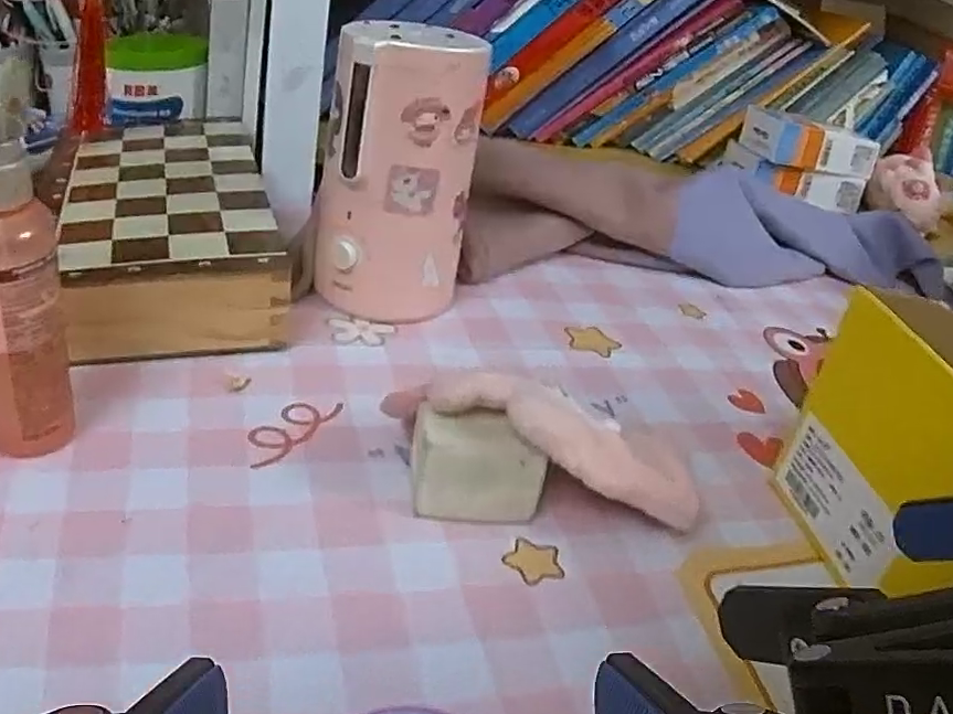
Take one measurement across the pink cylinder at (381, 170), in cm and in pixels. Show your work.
Real size ≈ 8.3 cm
Opposite edges: (323, 162), (471, 184)
Size in the image = √((471 − 323)² + (184 − 162)²) = 150 px
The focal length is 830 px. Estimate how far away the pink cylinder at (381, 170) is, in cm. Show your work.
Depth = focal length × real size ÷ size in the image = 830 × 8.3 ÷ 150 = 45.9 cm
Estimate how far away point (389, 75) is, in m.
0.385
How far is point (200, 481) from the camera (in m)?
0.352
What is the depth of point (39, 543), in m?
0.310
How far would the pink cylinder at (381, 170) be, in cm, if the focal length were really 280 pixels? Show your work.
Depth = focal length × real size ÷ size in the image = 280 × 8.3 ÷ 150 = 15.5 cm
